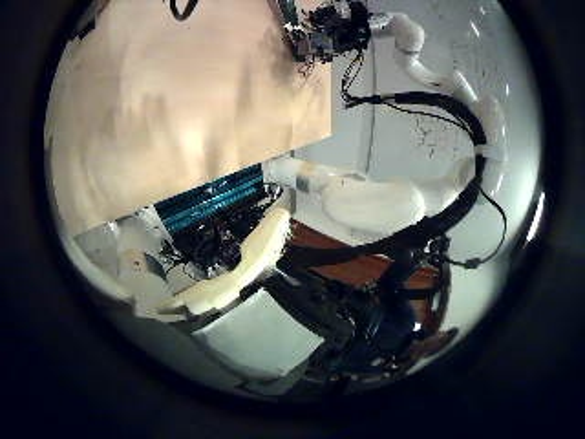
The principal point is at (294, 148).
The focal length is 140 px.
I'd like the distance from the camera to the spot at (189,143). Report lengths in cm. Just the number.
23.0
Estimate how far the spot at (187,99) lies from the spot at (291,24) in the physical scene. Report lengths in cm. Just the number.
29.0
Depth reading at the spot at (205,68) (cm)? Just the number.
22.3
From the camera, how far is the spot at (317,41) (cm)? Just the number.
26.3
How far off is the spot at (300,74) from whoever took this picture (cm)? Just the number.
46.0
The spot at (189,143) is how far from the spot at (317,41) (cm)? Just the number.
35.0
